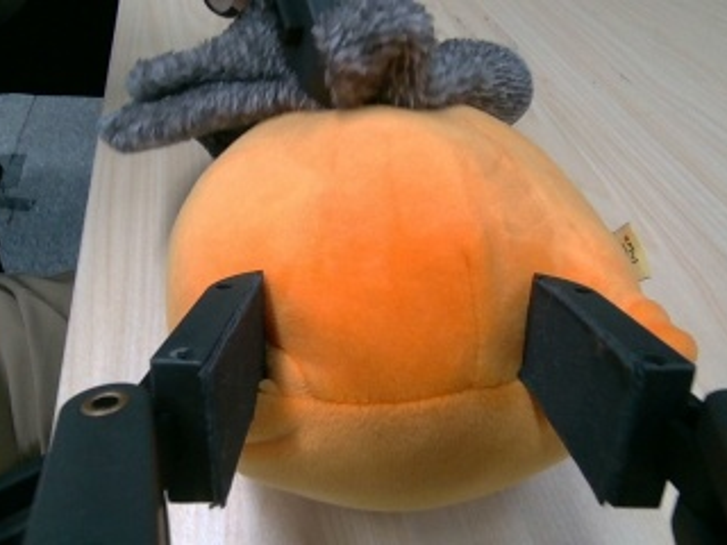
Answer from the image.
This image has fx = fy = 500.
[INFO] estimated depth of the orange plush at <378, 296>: 9.1 cm
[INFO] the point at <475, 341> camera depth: 9.3 cm
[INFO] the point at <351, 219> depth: 9.5 cm
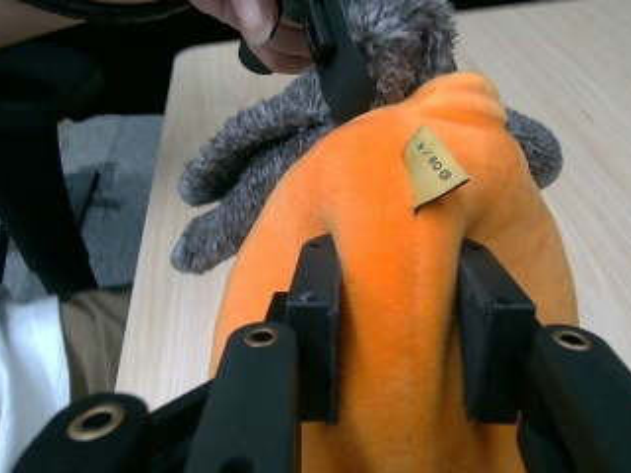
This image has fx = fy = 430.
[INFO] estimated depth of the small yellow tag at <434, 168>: 7.9 cm
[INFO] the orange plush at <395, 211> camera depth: 8.1 cm
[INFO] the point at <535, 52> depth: 40.5 cm
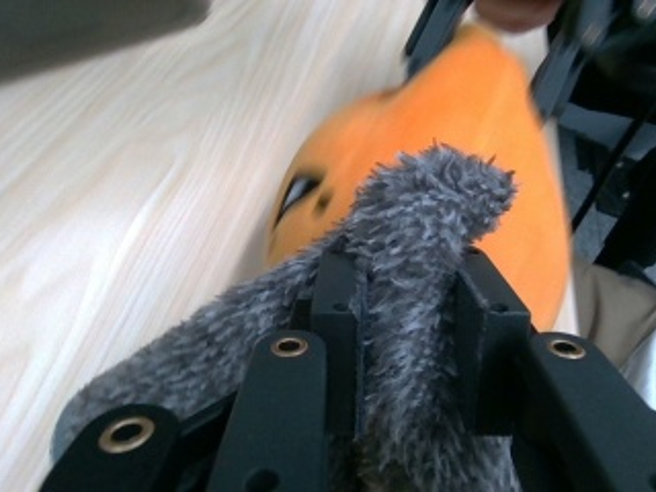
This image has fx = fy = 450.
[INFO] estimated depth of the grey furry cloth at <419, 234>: 9.2 cm
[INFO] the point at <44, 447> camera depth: 16.1 cm
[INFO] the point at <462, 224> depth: 9.5 cm
